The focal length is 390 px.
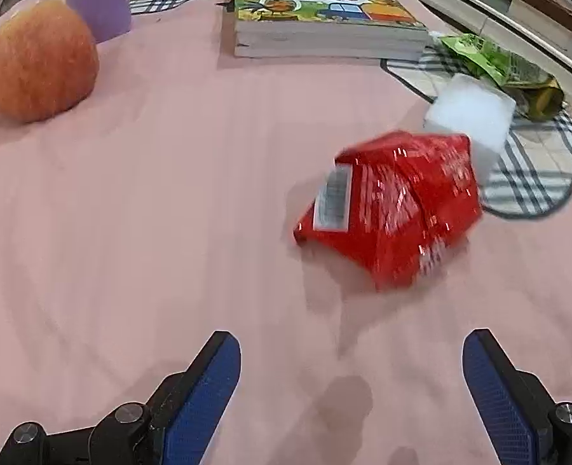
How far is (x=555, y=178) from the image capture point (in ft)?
0.723

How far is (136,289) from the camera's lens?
0.535ft

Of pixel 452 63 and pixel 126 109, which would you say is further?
pixel 452 63

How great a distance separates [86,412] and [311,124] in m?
0.197

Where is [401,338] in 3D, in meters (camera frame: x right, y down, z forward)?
(0.047, 0.044, 0.154)

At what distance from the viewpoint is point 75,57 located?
0.739 ft

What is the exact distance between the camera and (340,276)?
171 millimetres

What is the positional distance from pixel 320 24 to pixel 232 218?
0.180 meters

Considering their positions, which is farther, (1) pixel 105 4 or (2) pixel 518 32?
(2) pixel 518 32

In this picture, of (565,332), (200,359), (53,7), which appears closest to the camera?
(200,359)

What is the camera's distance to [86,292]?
16.0cm

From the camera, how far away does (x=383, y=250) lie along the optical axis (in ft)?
0.481

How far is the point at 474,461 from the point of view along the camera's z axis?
12.0 cm

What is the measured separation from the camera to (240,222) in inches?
7.38

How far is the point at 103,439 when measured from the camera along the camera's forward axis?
0.069m

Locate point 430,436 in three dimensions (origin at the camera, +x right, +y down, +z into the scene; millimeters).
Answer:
(52, 78, 127)

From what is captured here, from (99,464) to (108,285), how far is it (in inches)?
4.42

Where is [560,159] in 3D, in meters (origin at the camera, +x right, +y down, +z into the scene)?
(0.197, -0.054, 0.231)

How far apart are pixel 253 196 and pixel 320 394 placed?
0.102 metres

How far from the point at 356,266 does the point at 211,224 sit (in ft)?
0.233

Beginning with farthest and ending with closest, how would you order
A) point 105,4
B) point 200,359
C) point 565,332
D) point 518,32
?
point 518,32 > point 105,4 > point 565,332 > point 200,359

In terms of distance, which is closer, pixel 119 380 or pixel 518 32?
pixel 119 380

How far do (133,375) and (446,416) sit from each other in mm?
123
